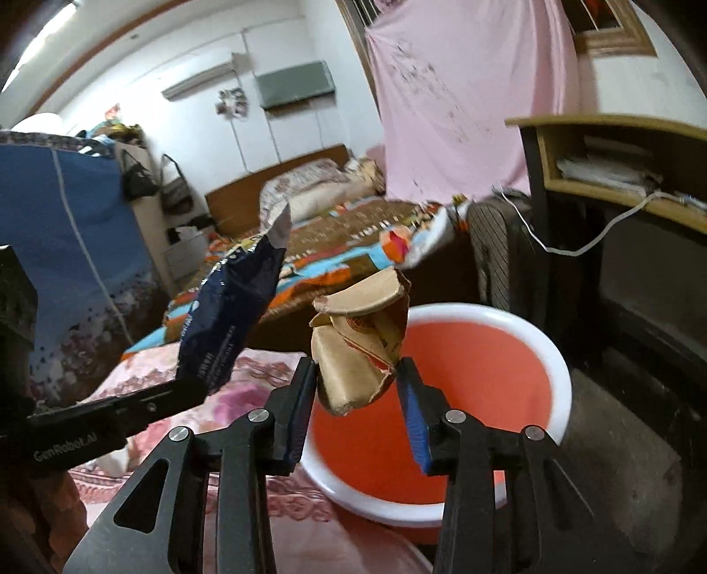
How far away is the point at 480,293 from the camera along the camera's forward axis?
76.0 centimetres

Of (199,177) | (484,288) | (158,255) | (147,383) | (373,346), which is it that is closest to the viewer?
(373,346)

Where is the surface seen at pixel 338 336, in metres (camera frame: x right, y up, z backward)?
(-0.006, -0.019, -0.125)

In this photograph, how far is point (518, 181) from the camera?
761mm

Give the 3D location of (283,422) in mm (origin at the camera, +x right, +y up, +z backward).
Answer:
(-21, -40, -77)

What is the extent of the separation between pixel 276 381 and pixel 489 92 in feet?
3.71

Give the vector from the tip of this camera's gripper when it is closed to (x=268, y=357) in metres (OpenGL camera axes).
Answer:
(-0.105, -0.043, -0.200)

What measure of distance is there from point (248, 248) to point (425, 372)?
1.000 ft

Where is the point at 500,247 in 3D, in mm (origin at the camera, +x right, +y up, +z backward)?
(390, 123, -627)

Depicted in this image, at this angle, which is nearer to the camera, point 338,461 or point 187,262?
point 338,461

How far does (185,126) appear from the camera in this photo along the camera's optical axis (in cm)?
190.0

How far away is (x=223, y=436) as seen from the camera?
0.07 m

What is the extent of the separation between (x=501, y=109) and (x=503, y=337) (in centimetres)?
91.6

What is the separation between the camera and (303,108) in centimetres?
217.2

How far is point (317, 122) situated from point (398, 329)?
2.76 m

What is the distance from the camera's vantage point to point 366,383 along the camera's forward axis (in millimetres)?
104

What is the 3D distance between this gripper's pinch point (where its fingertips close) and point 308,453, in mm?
127

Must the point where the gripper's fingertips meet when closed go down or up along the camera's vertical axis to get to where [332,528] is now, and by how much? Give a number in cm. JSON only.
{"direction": "down", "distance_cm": 11.2}

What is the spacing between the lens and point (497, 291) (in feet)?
2.26

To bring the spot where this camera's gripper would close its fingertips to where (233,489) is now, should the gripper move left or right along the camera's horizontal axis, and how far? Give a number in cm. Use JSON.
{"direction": "left", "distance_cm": 2.9}

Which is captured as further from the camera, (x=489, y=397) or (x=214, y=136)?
(x=214, y=136)

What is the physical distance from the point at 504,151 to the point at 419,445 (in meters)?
1.08

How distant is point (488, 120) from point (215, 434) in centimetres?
117.4

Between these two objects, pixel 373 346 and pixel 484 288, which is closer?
pixel 373 346

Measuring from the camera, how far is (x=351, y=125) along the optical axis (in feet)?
7.04

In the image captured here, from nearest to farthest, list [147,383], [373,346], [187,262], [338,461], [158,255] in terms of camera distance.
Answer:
1. [373,346]
2. [338,461]
3. [147,383]
4. [158,255]
5. [187,262]

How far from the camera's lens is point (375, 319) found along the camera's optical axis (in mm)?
116
